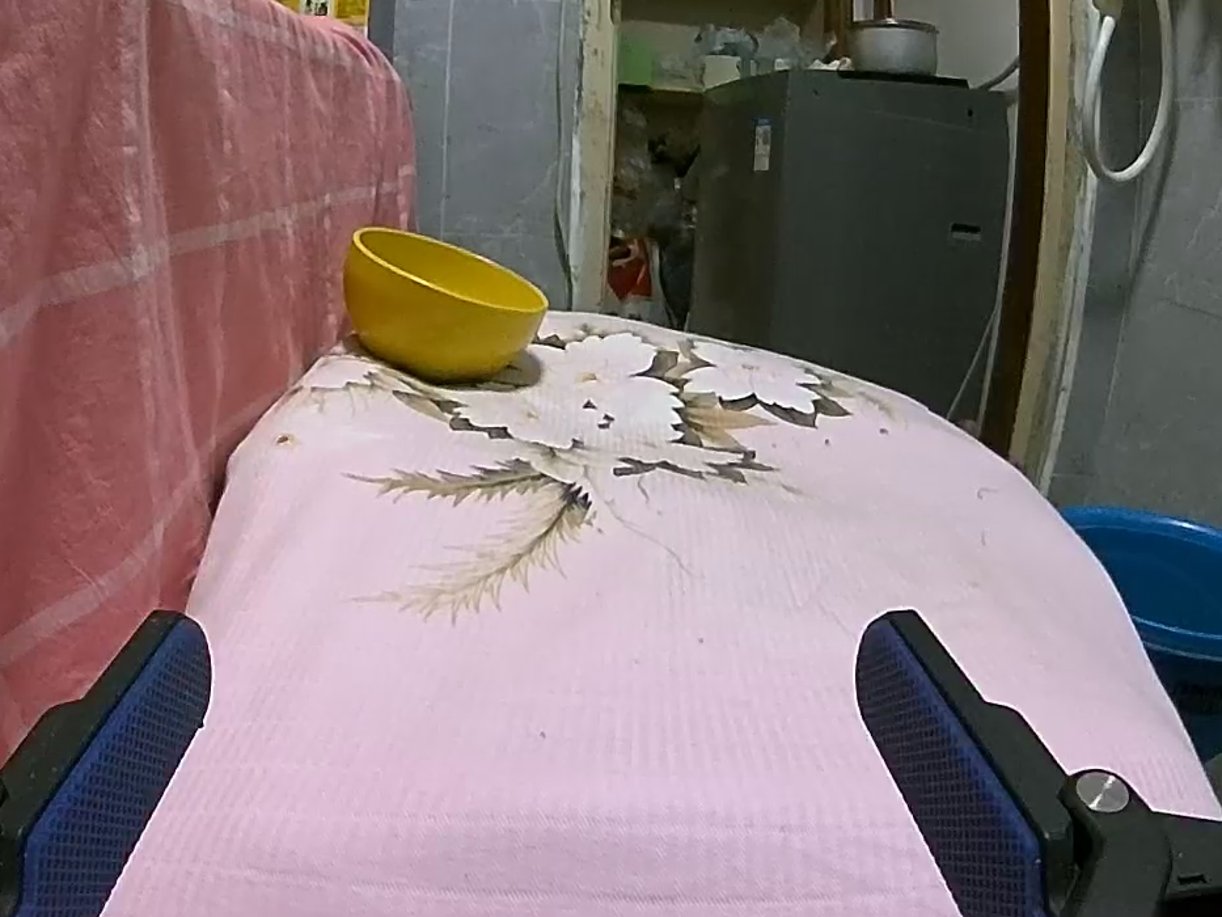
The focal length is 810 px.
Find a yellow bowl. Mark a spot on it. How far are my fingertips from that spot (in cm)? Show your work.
Where the fingertips would meet: at (522, 602), depth ≈ 13.1 cm
Yellow bowl: at (428, 305), depth ≈ 47.4 cm
Ahead = object depth - fingertip depth = 47.4 - 13.1 = 34.3 cm
Right of the fingertips ≈ -5.6 cm
Down from the fingertips ≈ -8.6 cm
Straight-line distance = √(ahead² + right² + down²) = √(34.3² + (-5.6)² + (-8.6)²) = 35.8 cm
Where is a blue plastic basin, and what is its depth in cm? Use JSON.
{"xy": [1200, 571], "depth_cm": 49.5}
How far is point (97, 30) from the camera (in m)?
0.222
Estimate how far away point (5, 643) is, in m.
0.213
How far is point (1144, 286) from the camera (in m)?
0.926
